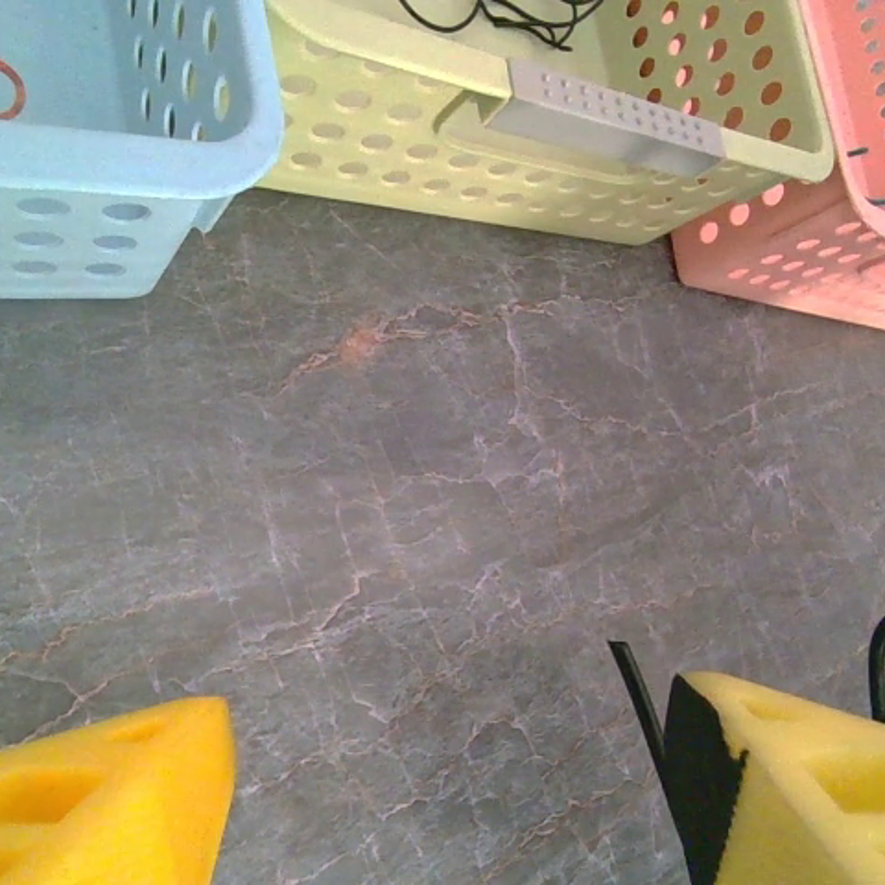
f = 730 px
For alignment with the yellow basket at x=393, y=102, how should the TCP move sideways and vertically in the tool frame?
left by 0.01 m; up by 0.07 m
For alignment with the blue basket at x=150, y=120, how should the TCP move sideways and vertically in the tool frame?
left by 0.08 m; up by 0.07 m
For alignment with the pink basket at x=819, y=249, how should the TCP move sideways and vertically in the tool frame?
right by 0.15 m; up by 0.02 m
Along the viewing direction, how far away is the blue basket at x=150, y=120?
0.18 m
